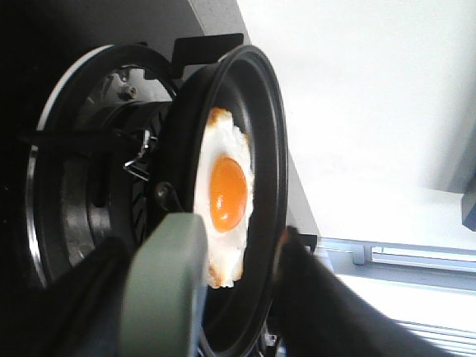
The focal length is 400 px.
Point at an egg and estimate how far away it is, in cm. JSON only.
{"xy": [224, 176], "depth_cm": 21.2}
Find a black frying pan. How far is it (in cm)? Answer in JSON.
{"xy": [239, 84], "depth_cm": 23.9}
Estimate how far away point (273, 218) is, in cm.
28.8
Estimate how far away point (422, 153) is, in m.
0.688
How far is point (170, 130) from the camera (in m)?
0.165
